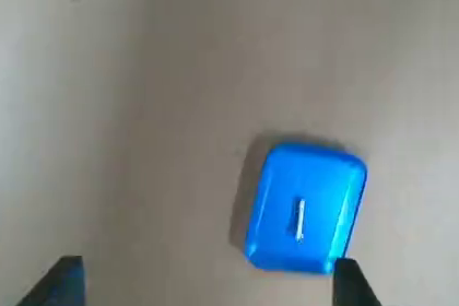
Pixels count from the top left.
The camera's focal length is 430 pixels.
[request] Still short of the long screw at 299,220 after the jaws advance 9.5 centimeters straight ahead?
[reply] yes
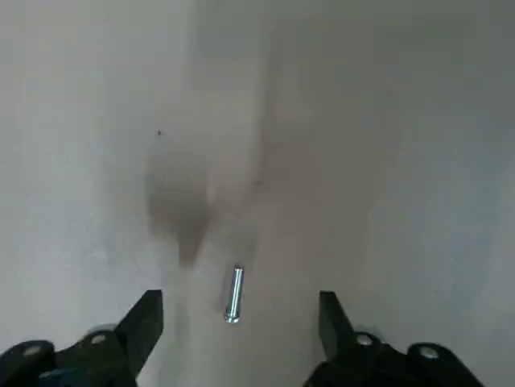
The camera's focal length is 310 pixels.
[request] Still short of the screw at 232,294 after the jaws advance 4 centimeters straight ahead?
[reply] no
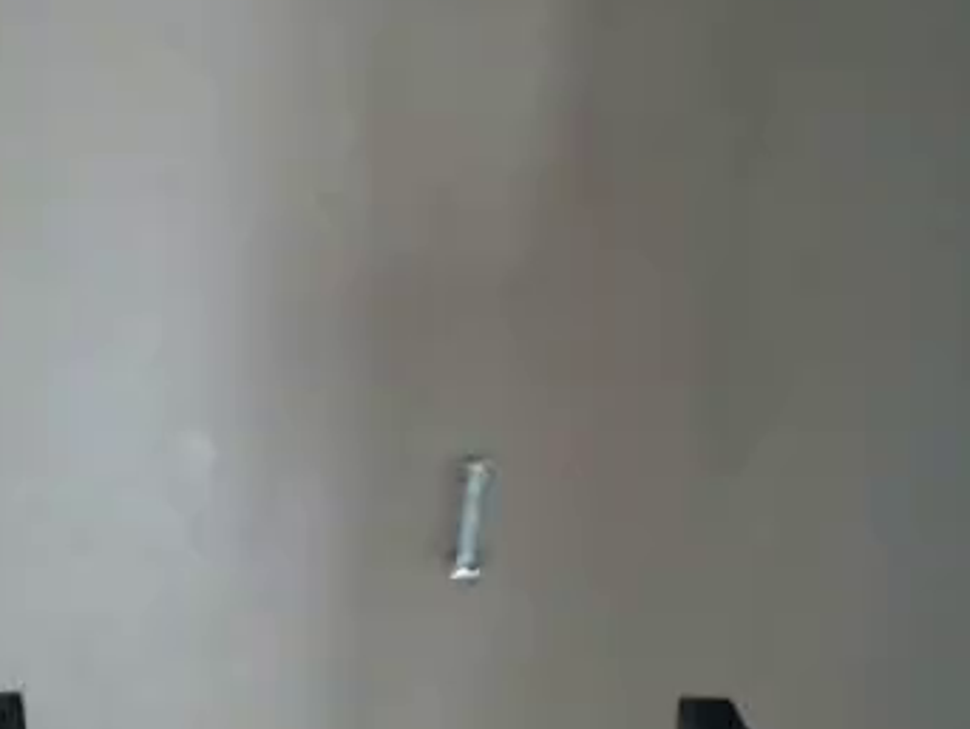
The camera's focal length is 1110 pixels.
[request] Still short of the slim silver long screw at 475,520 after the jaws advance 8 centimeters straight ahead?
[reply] yes
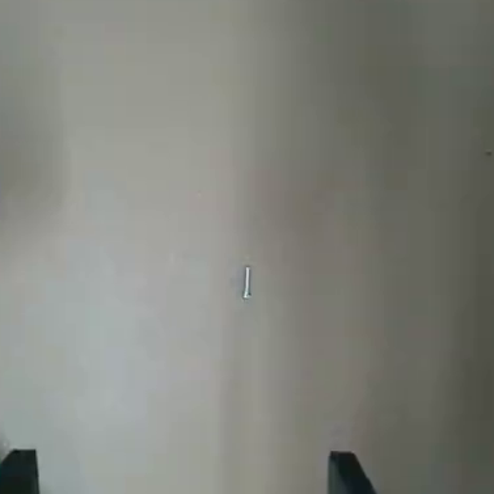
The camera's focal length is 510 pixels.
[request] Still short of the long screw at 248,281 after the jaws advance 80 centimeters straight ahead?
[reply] no
